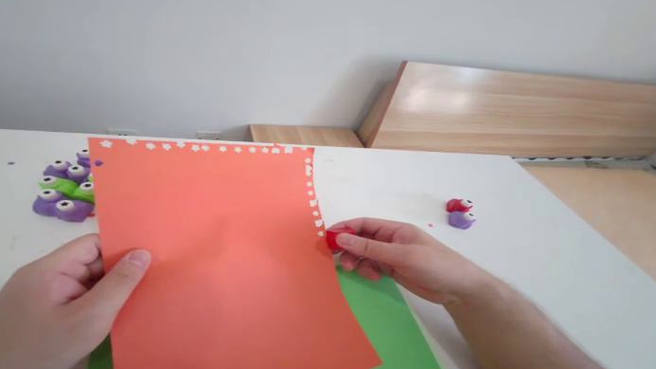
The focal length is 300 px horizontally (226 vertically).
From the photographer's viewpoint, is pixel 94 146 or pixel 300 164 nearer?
pixel 94 146

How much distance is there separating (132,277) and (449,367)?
305 millimetres

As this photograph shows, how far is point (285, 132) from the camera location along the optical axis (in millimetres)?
1062

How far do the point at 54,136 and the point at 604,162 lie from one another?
224.2cm

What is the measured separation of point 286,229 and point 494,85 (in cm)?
114.3

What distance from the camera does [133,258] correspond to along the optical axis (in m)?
0.194

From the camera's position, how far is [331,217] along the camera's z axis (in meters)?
0.441

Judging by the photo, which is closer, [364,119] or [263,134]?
[263,134]

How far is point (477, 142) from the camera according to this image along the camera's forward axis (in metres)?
1.274

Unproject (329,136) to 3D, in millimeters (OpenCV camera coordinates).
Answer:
(-5, -230, 1124)

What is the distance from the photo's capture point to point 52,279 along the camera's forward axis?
15.1 centimetres

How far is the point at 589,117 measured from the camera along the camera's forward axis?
4.329ft

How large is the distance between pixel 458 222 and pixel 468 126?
909 millimetres

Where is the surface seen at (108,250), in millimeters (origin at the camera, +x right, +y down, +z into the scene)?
(-163, 64, 191)

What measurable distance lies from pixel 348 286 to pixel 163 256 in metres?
0.199

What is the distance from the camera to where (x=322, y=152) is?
52.2cm

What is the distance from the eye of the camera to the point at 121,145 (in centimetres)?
21.1

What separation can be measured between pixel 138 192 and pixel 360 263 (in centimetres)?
24.5

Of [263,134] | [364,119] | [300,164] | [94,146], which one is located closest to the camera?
[94,146]

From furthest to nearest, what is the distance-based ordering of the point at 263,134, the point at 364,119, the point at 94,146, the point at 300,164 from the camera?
the point at 364,119 > the point at 263,134 > the point at 300,164 > the point at 94,146

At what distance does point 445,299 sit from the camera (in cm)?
28.4

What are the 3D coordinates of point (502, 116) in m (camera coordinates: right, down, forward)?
(0.613, -0.318, 1.229)

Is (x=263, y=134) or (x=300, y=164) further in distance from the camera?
(x=263, y=134)
